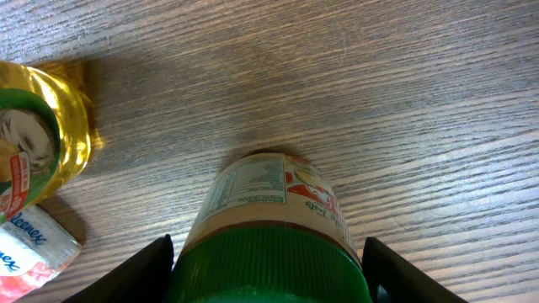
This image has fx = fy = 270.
Prompt: To place the bottle at column 45, row 148 at the round labelled jar at column 268, row 252, which direction across the image would it travel, left or right?
Response: right

Prompt: Does the bottle at column 45, row 148 need to move down or up in the image so that it reaches the round labelled jar at column 268, row 252?
Response: down

Prompt: would the bottle at column 45, row 148 travel farther from the camera or closer to it on its way to the round labelled jar at column 268, row 252?
Response: closer

